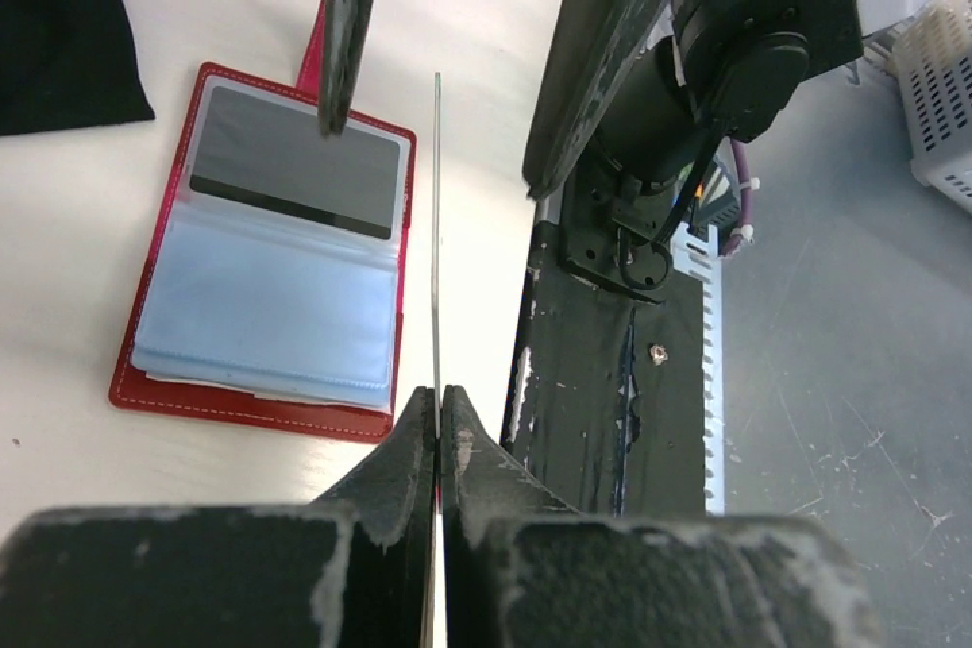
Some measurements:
- the thin grey credit card major axis length: 87 millimeters.
- range the thin grey credit card at <305, 176> to the wallet at <265, 330>: 74 millimeters.
- the thin grey credit card z distance from camera: 254 millimeters.
